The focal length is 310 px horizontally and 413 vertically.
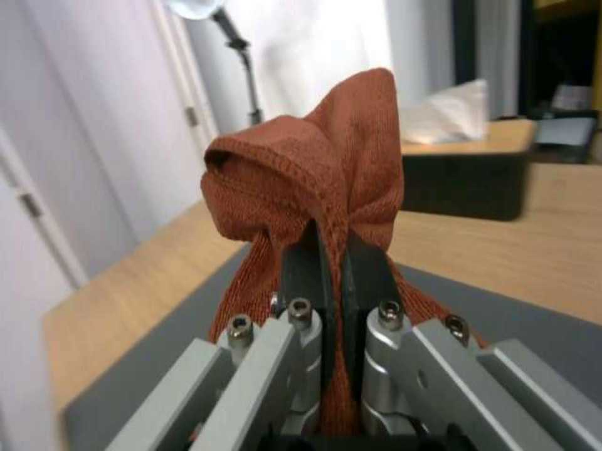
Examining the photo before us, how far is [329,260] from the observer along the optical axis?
0.366 ft

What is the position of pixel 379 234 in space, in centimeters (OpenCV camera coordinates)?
(3.7, 0.3, 14.8)

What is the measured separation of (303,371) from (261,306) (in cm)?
5.6

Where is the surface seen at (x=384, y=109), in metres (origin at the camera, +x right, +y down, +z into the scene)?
(0.042, -0.046, 0.158)

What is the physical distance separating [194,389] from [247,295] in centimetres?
7.2

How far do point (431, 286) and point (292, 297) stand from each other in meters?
0.351

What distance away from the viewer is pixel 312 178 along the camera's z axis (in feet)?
0.395

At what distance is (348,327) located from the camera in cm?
9.7

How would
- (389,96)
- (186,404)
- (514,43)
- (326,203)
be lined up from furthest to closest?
(514,43), (389,96), (326,203), (186,404)

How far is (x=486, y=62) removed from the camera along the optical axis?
2.215 ft

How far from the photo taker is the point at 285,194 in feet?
0.452

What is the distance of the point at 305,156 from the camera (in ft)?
0.423

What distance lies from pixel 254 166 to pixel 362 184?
52mm

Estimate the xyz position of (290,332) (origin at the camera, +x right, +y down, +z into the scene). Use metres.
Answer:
(-0.003, 0.019, 0.076)

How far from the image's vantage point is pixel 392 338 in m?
0.083

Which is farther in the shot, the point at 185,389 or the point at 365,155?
the point at 365,155

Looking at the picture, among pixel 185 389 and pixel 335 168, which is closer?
pixel 185 389

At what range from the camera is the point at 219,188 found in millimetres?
157

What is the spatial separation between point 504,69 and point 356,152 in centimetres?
75.5

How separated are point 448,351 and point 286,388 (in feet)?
0.126

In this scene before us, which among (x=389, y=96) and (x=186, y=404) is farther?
(x=389, y=96)

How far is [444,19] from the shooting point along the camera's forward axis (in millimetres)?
612

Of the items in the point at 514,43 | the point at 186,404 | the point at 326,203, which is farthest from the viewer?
the point at 514,43
